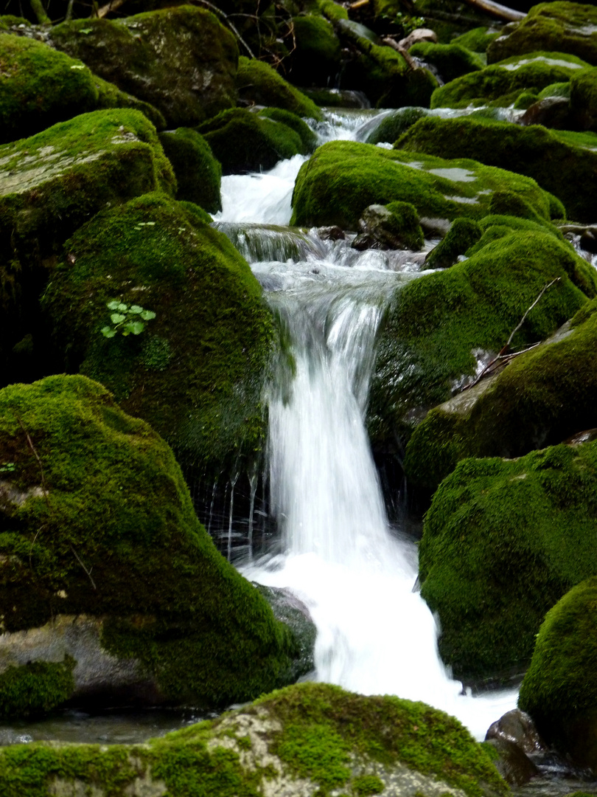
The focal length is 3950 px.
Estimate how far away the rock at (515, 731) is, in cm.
990.0
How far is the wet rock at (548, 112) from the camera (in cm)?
1430.0
